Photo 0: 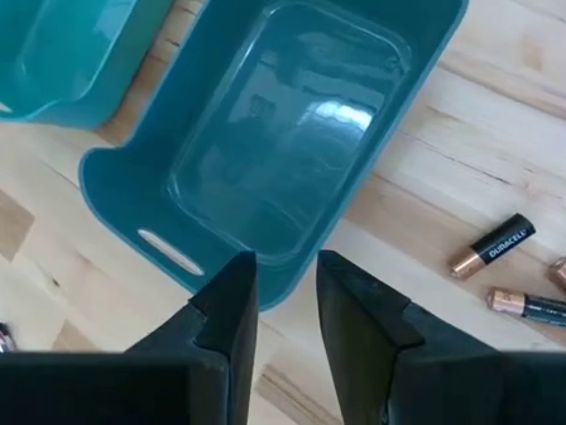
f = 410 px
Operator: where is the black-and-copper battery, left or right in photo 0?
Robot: right
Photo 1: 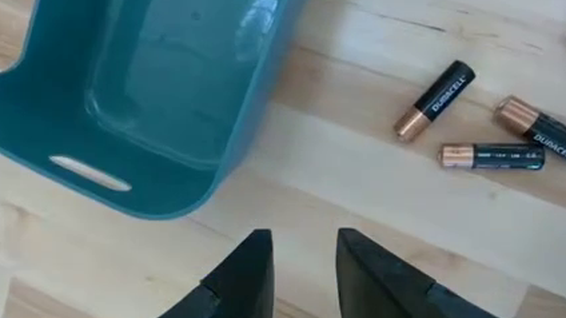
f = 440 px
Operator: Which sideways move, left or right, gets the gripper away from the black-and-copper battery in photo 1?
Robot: left
